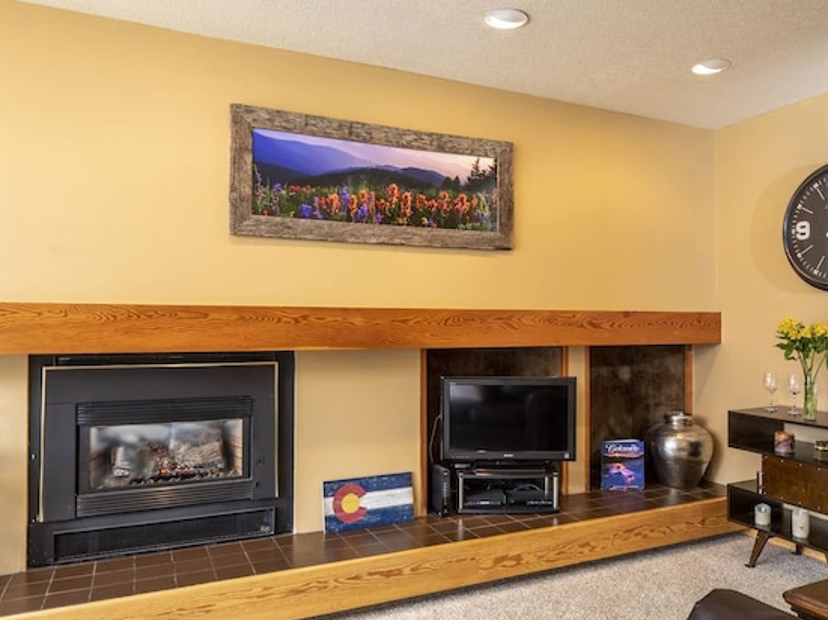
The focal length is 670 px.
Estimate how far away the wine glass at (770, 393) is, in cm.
389.5
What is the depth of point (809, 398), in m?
3.637
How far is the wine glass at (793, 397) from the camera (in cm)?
388.1
